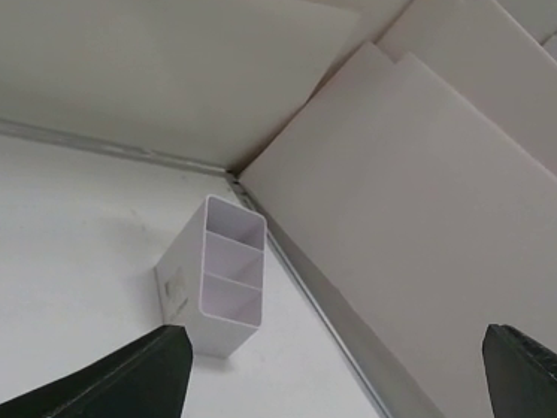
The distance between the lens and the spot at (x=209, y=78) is 38.7 inches.
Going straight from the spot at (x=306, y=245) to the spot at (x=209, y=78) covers 13.3 inches.
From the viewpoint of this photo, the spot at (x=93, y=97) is 35.8 inches away.
